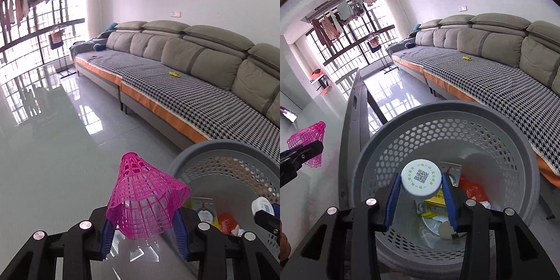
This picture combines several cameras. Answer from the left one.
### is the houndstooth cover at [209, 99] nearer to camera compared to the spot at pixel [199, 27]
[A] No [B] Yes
[B]

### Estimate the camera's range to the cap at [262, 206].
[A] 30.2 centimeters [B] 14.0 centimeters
[B]

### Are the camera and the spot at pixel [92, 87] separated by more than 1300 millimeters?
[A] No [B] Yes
[B]

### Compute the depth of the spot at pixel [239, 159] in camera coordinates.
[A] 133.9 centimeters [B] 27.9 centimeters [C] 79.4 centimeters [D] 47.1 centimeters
[B]

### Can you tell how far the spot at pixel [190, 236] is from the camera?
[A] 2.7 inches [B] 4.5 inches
[A]

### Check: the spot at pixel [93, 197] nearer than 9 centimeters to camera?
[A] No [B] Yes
[A]

